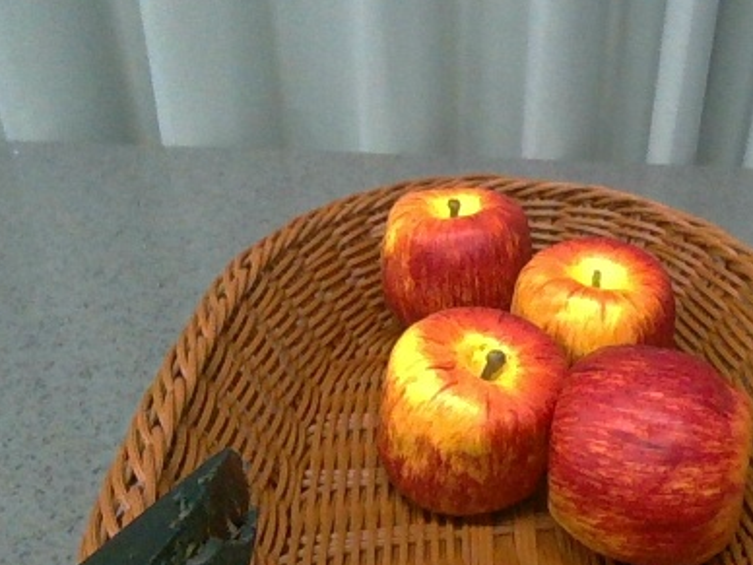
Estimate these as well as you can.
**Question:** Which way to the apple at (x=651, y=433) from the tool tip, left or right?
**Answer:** With respect to the fingers, the apple at (x=651, y=433) is located on the right.

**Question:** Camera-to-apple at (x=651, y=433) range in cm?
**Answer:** The apple at (x=651, y=433) is at a depth of 22.5 cm.

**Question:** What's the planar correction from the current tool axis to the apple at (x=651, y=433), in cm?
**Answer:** To line the gripper up with the apple at (x=651, y=433) in its own frame, it should move 3.7 cm to the right and 8.1 cm down.

